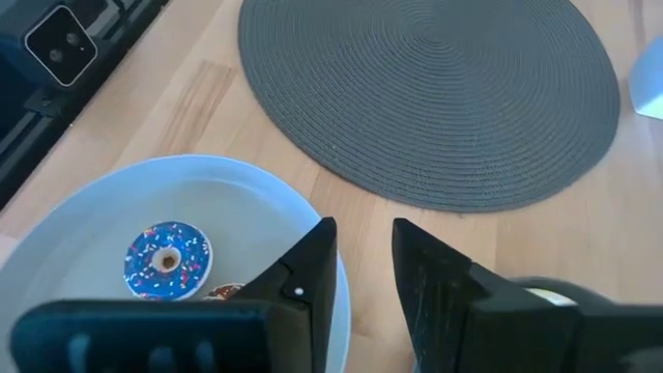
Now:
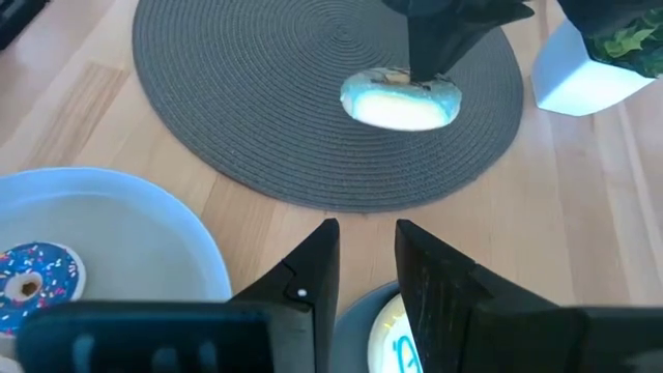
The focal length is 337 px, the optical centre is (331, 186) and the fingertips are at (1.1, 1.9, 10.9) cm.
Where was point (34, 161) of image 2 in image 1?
[160, 150]
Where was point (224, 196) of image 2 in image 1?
[327, 188]
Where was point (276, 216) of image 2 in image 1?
[376, 210]
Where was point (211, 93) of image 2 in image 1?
[311, 90]
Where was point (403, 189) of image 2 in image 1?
[498, 191]
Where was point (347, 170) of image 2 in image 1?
[442, 170]
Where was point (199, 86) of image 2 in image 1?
[299, 83]
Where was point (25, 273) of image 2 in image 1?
[167, 247]
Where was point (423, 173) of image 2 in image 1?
[517, 176]
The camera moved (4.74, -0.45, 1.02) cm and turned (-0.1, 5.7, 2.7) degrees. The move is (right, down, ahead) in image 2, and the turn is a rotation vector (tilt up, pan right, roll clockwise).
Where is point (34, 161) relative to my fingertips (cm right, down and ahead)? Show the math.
Same point in image 1: (160, 150)
Lens distortion: small
With the camera's turn undone = (160, 150) rotated by (0.1, -5.7, -2.7) degrees = (114, 157)
Disparity in x = 114 - 34 = 80 px
Pixels from centre = 114 - 331 = -217 px
Depth = (focal length * move right - pixels from centre * move ahead) / disparity = (337 * 4.74 - (-217) * 1.02) / 80 = (1597.38 - (-221.34)) / 80 = 1818.72 / 80 = 22.7 cm
Right of the camera: about -20.2 cm
Down from the camera: about -1.7 cm
From the fingertips = (right, down, depth) - fingertips = (-20.2, -1.7, 22.7) - (1.1, 1.9, 10.9) = (-21.3, -3.6, 11.8) cm
Would the fingertips close on that exact spot? no
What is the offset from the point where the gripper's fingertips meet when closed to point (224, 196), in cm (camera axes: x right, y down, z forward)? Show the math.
Same point in image 1: (327, 188)
Lens distortion: small
With the camera's turn undone = (327, 188) rotated by (0.1, -5.7, -2.7) degrees = (293, 188)
Disparity in x = 293 - 224 = 69 px
Pixels from centre = 293 - 331 = -38 px
Depth = (focal length * move right - pixels from centre * move ahead) / disparity = (337 * 4.74 - (-38) * 1.02) / 69 = (1597.38 - (-38.76)) / 69 = 1636.14 / 69 = 23.7 cm
Right of the camera = (x - centre x) * depth / focal length = (224 - 331) * 23.7 / 337 = -7.5 cm
Down from the camera = (y - centre y) * depth / focal length = (196 - 186) * 23.7 / 337 = 0.7 cm
From the fingertips = (right, down, depth) - fingertips = (-7.5, 0.7, 23.7) - (1.1, 1.9, 10.9) = (-8.6, -1.2, 12.8) cm
Would the fingertips close on that exact spot? no
